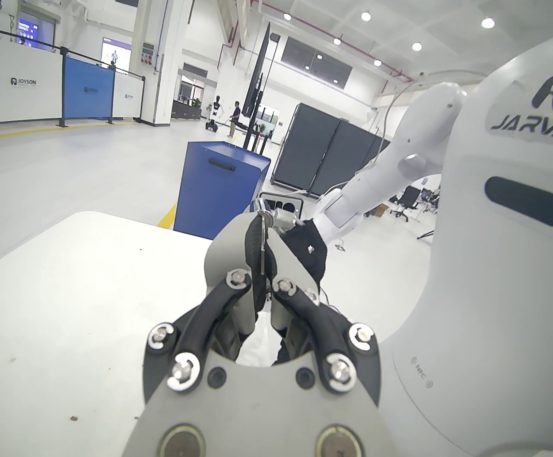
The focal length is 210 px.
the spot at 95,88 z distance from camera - 3452 mm
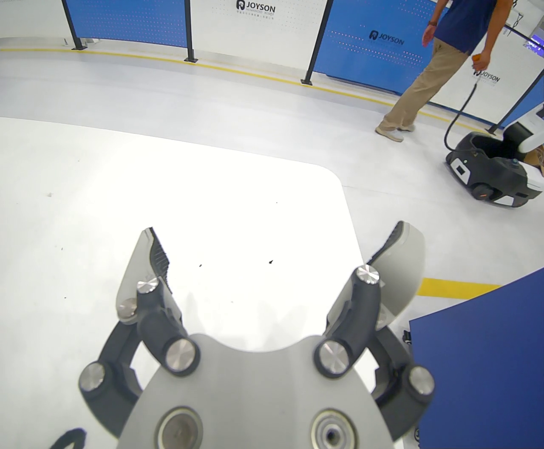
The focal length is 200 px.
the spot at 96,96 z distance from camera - 1652 mm
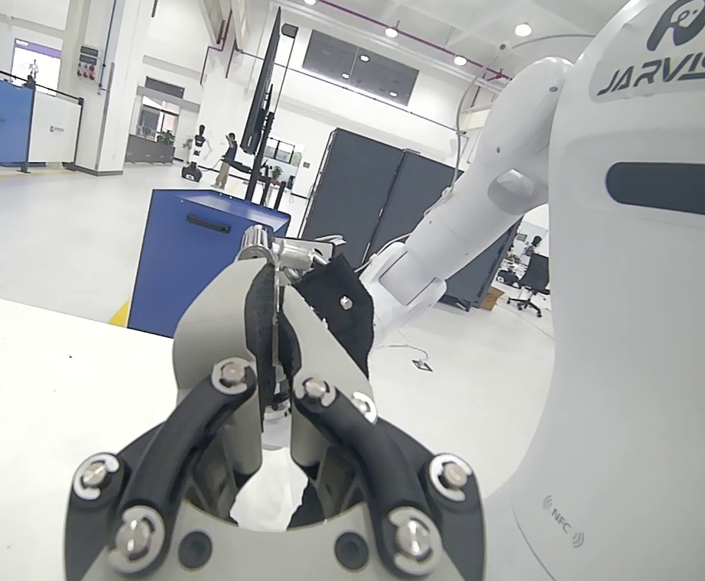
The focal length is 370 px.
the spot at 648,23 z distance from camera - 209 mm
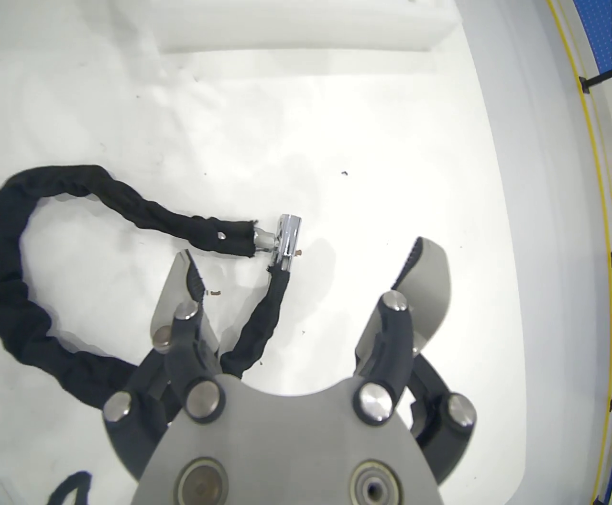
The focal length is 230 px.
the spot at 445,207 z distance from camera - 267 mm
